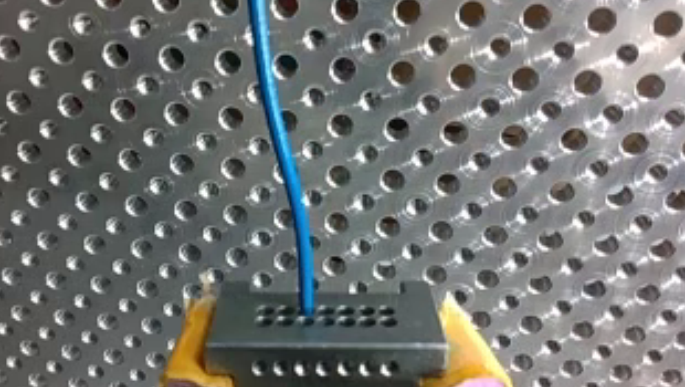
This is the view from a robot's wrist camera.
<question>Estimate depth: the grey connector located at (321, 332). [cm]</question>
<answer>Approx. 10.6 cm.</answer>
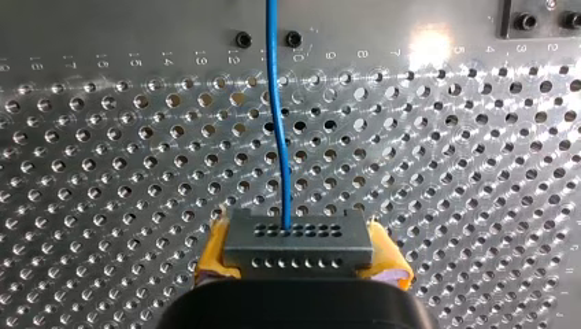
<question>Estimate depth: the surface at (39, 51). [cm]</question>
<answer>Approx. 25.0 cm.</answer>
